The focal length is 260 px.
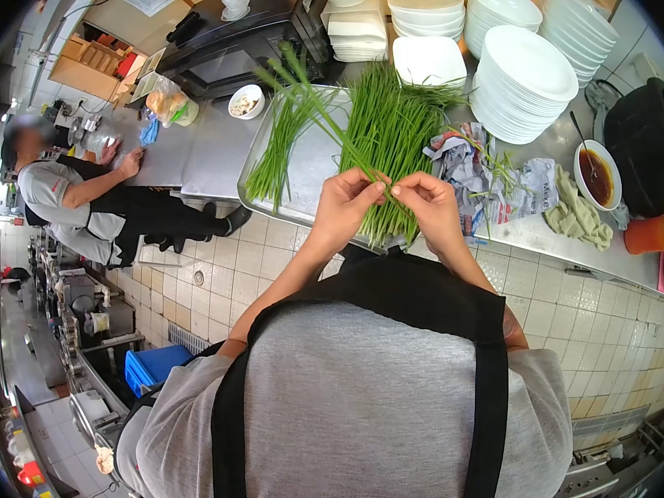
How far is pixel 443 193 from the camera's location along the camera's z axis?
291 millimetres

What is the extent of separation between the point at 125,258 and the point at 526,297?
8.241 feet

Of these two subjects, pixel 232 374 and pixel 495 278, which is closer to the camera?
pixel 232 374

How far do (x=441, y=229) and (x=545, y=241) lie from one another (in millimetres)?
367

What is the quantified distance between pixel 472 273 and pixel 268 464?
0.303m

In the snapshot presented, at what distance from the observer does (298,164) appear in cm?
57.5

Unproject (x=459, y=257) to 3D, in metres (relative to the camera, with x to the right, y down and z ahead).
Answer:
(0.157, 0.009, 0.289)

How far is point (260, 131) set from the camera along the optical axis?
23.59 inches

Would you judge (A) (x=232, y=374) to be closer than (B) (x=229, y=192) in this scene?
Yes

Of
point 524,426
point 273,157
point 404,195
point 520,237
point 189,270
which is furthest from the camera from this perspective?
point 189,270

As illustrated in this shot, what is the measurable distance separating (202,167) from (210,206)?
45.35 inches

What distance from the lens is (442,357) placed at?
180mm

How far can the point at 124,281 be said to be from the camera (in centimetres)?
224.4

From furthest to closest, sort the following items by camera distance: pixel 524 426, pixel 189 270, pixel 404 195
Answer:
pixel 189 270 > pixel 404 195 > pixel 524 426

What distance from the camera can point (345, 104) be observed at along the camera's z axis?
55.2cm

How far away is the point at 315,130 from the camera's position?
1.865 feet

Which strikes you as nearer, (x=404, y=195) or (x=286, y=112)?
(x=404, y=195)

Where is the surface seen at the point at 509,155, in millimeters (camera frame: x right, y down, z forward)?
(392, -213, 440)

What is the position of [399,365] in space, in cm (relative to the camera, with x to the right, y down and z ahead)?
(5.4, 9.3, 18.5)

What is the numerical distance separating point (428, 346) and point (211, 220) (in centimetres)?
177.4

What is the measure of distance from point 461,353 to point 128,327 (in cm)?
300.9

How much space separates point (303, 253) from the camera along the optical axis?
0.311m

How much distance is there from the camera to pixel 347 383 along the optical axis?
0.586 ft
